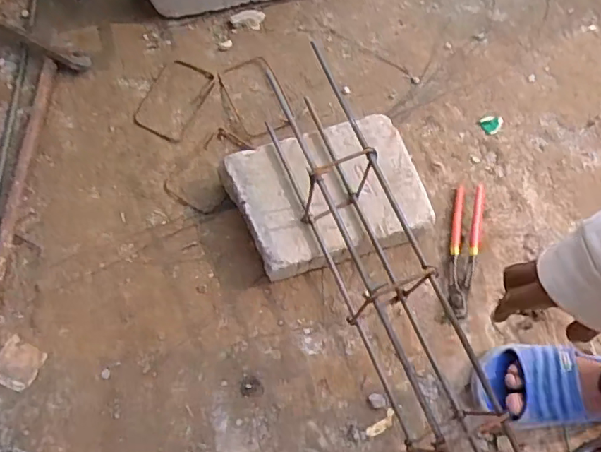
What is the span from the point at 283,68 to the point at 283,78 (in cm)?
1.7

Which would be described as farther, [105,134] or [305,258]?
[105,134]

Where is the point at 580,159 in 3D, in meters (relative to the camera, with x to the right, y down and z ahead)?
(0.483, -0.115, 0.949)

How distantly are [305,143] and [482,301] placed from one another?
355 millimetres

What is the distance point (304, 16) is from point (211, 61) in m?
0.191

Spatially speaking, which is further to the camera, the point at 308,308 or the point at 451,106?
the point at 451,106

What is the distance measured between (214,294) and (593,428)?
1.892ft

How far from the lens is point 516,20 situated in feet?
3.421

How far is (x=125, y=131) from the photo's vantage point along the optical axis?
89.7 centimetres

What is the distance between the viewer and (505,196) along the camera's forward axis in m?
0.905

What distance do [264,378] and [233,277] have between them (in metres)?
0.152

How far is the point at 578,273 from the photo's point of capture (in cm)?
47.2

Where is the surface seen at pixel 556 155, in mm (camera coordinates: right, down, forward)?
(442, -122, 948)

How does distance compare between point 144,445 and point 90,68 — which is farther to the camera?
point 90,68

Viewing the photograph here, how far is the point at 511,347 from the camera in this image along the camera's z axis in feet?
2.619

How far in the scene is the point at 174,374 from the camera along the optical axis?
77.3 cm

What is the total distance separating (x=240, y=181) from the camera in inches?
31.84

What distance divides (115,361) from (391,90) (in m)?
0.631

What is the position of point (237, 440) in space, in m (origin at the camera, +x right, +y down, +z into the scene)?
(-0.087, 0.295, 0.757)

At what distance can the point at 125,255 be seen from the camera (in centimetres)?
83.4

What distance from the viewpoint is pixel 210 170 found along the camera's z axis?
89.6 cm
